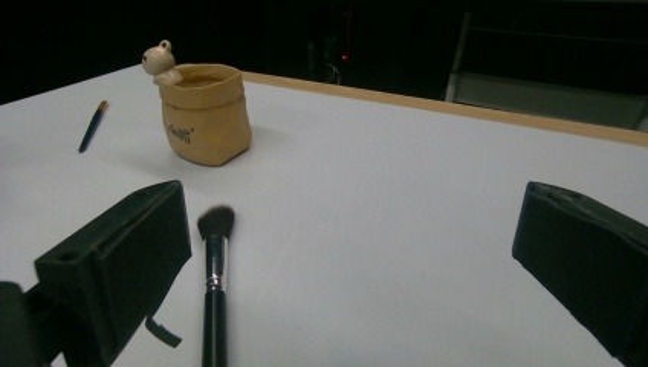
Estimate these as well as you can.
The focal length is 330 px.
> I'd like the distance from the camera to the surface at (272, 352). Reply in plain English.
The surface at (272, 352) is at a depth of 167 mm.
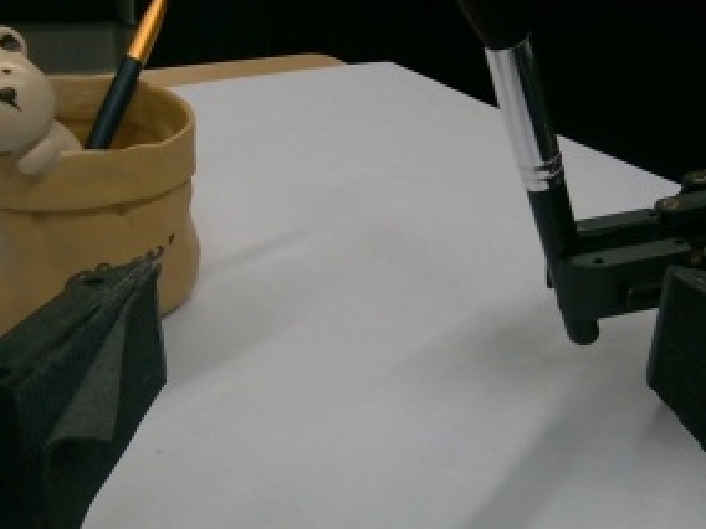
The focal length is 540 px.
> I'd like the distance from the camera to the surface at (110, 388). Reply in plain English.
The surface at (110, 388) is at a depth of 77 mm.
